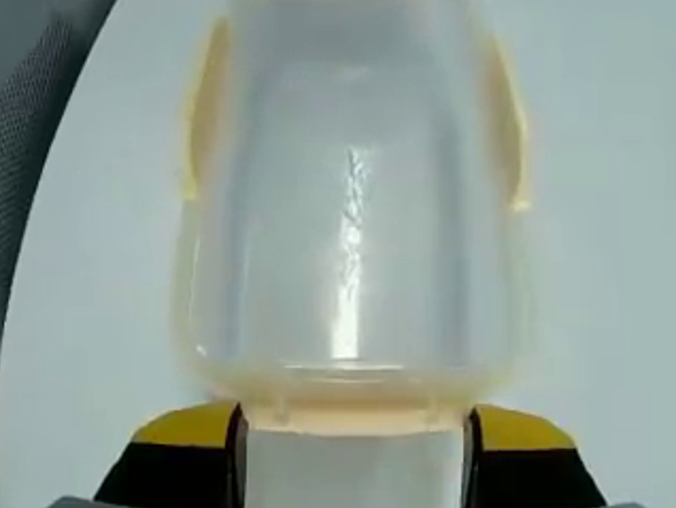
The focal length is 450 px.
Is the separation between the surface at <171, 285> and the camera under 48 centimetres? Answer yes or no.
yes
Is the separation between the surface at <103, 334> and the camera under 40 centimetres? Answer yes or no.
yes
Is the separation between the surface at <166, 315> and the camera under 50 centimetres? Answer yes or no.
yes
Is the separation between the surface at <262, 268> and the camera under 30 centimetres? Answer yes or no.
yes
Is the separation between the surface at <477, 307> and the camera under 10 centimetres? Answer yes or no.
no
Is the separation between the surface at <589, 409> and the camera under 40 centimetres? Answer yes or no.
yes
